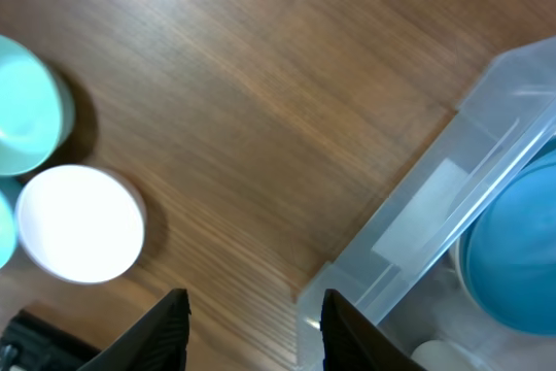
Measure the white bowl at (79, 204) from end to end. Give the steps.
True size ≈ 12.0 cm
Edge pixels: (18, 224), (144, 224)
Size in pixels = 144 - 18 = 126 px
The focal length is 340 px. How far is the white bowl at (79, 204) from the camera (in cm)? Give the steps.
Distance = focal length · true size / size in pixels = 340 · 12.0 / 126 = 32.4 cm
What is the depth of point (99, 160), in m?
0.34
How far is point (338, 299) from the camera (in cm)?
8.4
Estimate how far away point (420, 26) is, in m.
0.31
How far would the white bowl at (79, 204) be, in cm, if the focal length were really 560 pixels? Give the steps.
Distance = focal length · true size / size in pixels = 560 · 12.0 / 126 = 53.3 cm
